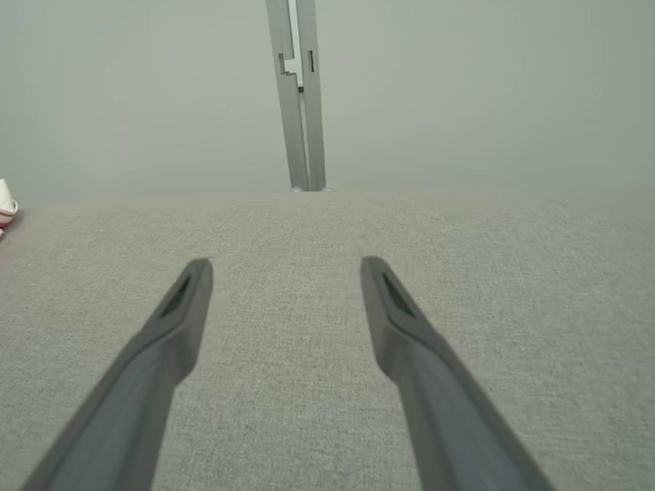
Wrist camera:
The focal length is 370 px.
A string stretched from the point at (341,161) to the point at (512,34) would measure 335 mm.
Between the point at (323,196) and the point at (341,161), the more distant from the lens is the point at (341,161).
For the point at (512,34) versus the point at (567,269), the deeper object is the point at (512,34).
